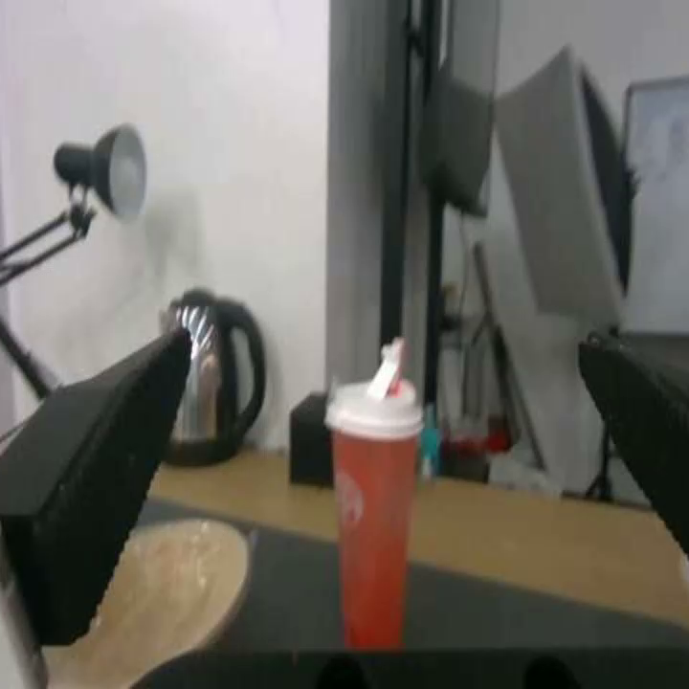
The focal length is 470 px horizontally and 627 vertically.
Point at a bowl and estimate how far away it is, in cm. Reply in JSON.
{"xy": [172, 593], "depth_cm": 45.9}
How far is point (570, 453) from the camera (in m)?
2.945
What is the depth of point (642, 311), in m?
2.381
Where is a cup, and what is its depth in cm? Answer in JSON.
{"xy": [375, 516], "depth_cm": 40.3}
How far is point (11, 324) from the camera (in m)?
1.165
